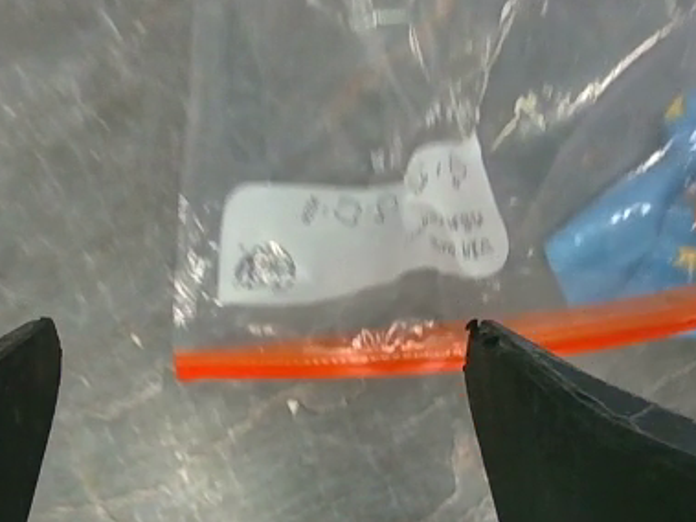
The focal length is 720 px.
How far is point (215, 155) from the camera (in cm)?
33.5
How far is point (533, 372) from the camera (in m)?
0.12
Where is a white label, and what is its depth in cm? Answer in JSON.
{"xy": [298, 245], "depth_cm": 30.2}
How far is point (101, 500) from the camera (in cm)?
32.9
